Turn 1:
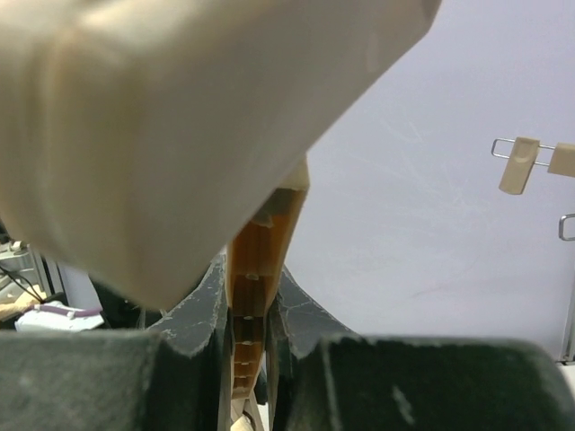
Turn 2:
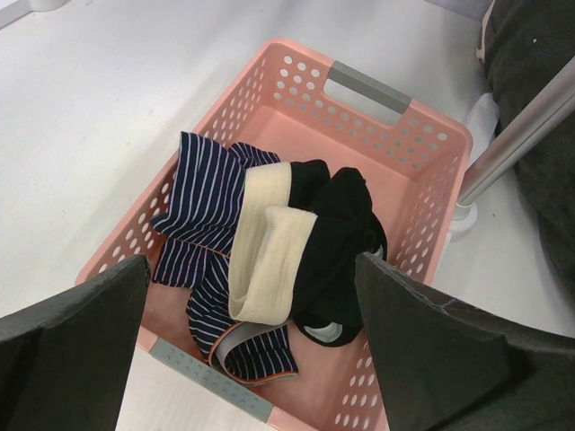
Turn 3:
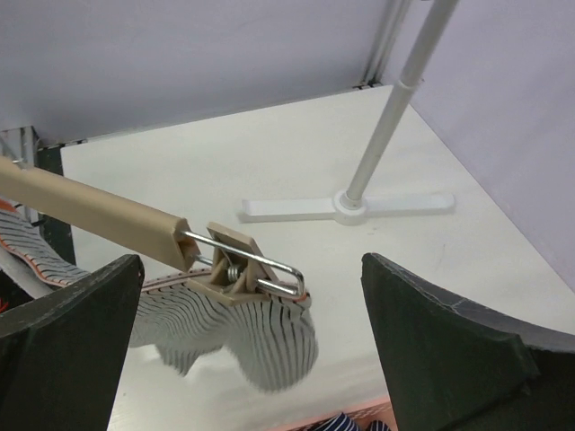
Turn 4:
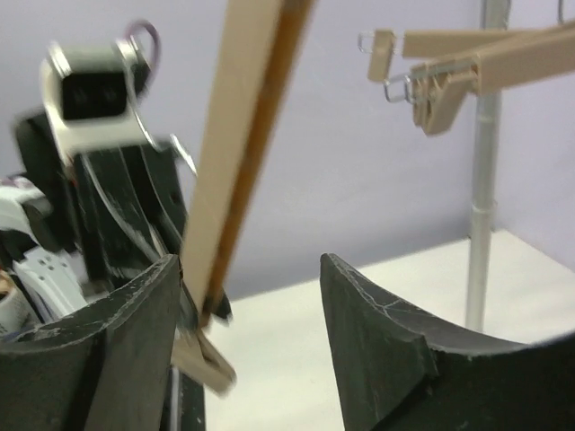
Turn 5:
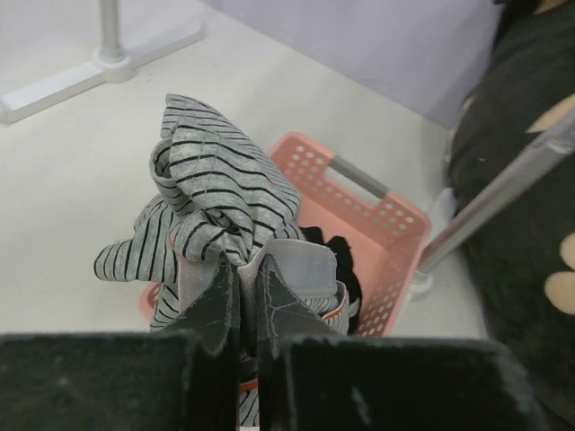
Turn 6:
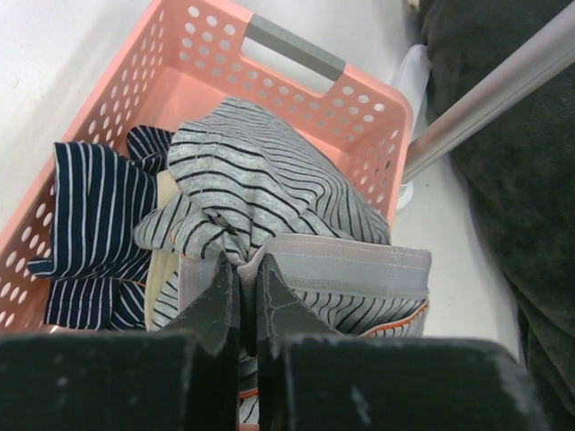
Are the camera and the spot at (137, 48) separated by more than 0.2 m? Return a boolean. true
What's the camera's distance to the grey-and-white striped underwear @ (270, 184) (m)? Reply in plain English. From where the picture was taken, the grey-and-white striped underwear @ (270, 184) is about 0.146 m away.
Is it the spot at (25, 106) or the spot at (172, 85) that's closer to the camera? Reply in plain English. Of the spot at (25, 106) and the spot at (172, 85), the camera is closer to the spot at (25, 106).
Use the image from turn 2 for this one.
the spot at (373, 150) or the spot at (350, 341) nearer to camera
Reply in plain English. Weighing the spot at (373, 150) against the spot at (350, 341) for camera distance, the nearer is the spot at (350, 341).
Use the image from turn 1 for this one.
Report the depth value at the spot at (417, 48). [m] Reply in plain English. The z-distance from the camera to the spot at (417, 48) is 0.649 m.
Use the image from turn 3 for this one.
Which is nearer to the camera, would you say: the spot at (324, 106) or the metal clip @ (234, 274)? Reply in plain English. Checking the spot at (324, 106) against the metal clip @ (234, 274), the one with less depth is the metal clip @ (234, 274).
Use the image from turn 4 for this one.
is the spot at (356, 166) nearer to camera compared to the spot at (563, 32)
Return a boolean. false
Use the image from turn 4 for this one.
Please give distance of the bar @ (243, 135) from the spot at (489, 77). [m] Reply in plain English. The actual distance between the bar @ (243, 135) and the spot at (489, 77) is close to 0.225 m.
